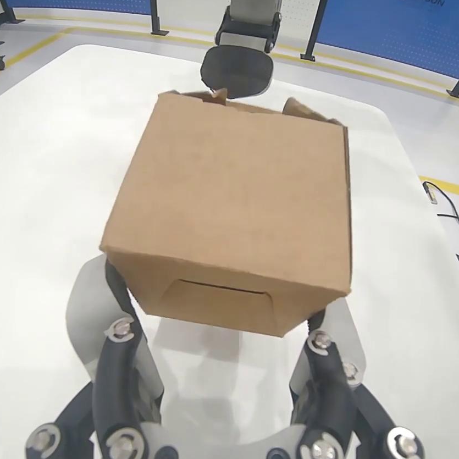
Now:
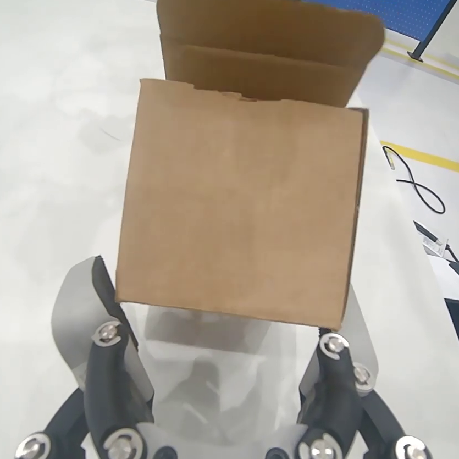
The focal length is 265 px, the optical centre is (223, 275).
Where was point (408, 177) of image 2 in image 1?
[452, 212]
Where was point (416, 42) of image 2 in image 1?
[455, 80]
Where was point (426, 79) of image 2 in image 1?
out of view
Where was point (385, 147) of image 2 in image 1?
[426, 182]
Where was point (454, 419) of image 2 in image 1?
out of view
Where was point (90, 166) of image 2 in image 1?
hidden
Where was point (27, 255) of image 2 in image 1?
hidden
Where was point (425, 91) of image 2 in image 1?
out of view
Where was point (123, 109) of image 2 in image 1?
hidden
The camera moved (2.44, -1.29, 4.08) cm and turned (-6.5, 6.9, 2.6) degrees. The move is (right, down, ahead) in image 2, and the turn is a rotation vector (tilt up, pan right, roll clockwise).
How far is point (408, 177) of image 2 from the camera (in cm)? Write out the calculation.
Match in image 1: (452, 212)
Lens distortion: too large to triangulate
Depth by eye ~ 136.5 cm
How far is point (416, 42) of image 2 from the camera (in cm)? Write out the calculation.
Match in image 1: (455, 80)
Lens distortion: too large to triangulate
Depth by eye ~ 230.6 cm
